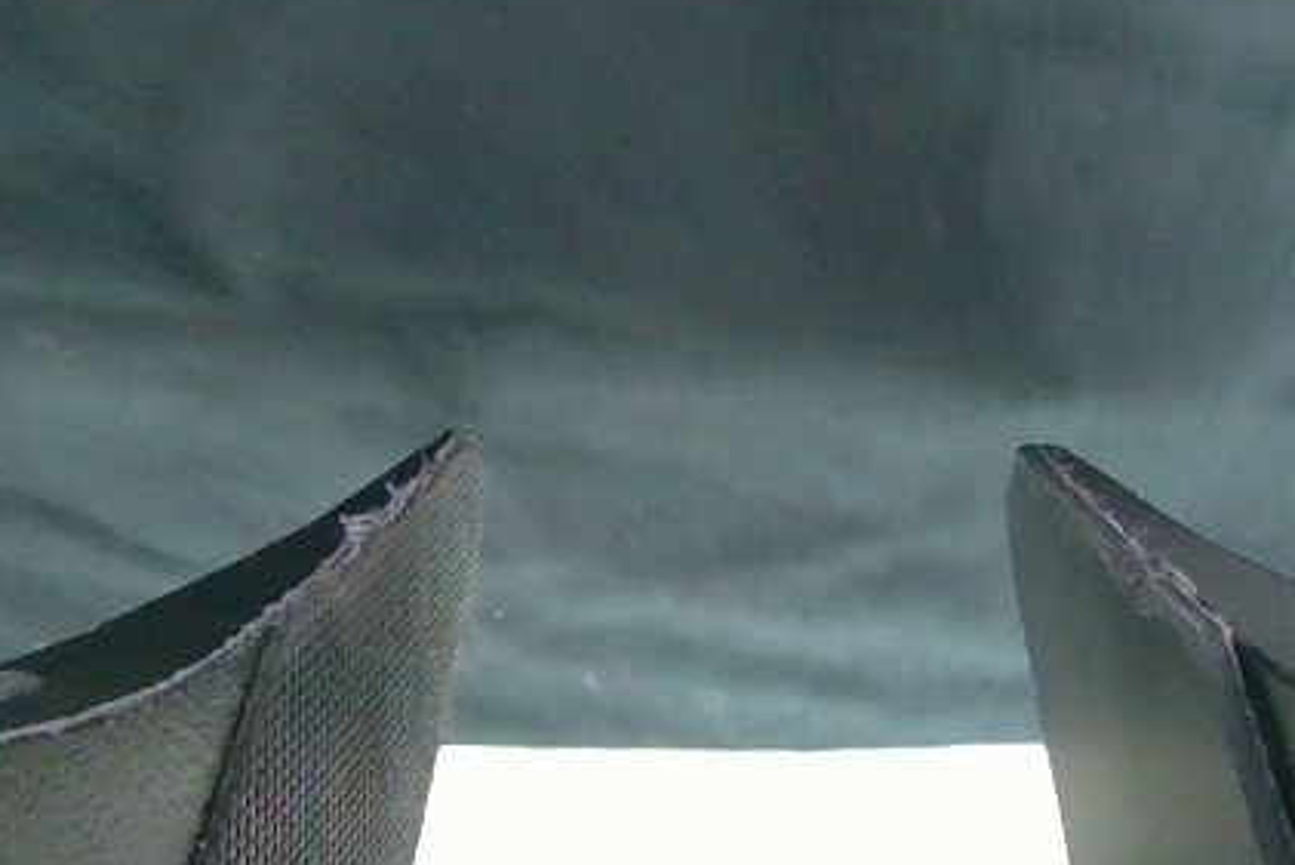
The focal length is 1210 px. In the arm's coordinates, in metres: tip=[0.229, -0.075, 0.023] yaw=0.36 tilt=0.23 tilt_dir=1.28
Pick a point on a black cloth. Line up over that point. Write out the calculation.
Black cloth: at (767, 41)
Spot straight below the gripper: (738, 375)
Error right in the image ~ 0.003 m
Error up in the image ~ 0.049 m
Image right, in the arm's axes = (cos(yaw), sin(yaw)) = (cos(0.36), sin(0.36)) = (0.936, 0.352)
Image up, in the arm's axes = (-sin(yaw), cos(yaw)) = (-0.352, 0.936)
Move = error right * image right + error up * image up = 0.003 * (0.936, 0.352) + 0.049 * (-0.352, 0.936) = (-0.014, 0.047) m
New position = tip + move = (0.229, -0.075) + (-0.014, 0.047) = (0.215, -0.028) m
Distance to move = sqrt((-0.014)**2 + 0.047**2) = 0.049 m
Lined up already (within 0.02 m)? 0.049 >= 0.02, so no
